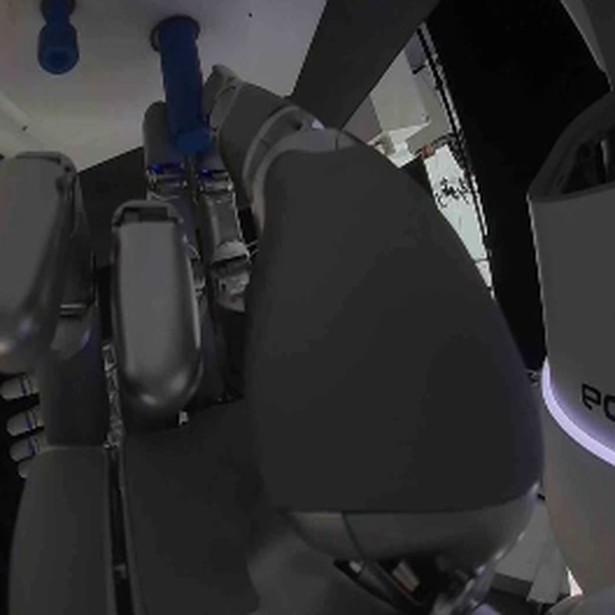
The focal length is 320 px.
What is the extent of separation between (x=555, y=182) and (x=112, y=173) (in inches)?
13.52

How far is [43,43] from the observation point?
5.6 centimetres

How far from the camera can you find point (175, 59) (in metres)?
0.094

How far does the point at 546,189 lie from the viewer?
181mm

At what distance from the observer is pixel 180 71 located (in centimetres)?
9.5

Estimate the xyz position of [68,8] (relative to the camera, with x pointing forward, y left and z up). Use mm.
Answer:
(59, 75, 71)

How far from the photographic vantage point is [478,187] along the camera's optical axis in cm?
111.1

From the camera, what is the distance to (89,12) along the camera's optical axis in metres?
0.069

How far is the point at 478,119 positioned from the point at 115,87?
49.93 inches

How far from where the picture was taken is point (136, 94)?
0.425 feet

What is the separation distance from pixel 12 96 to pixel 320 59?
19.2cm

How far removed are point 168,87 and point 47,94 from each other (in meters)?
0.064

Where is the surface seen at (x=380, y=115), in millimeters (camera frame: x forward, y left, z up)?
(1447, -393, 768)

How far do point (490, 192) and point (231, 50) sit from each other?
1240 millimetres

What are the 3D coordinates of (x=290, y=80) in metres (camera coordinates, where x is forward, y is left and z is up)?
(0.200, 0.011, 0.130)

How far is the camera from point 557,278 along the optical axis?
0.171 meters

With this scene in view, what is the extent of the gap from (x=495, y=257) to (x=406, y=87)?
95.0 centimetres

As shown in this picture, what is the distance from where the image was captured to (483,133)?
40.24 inches
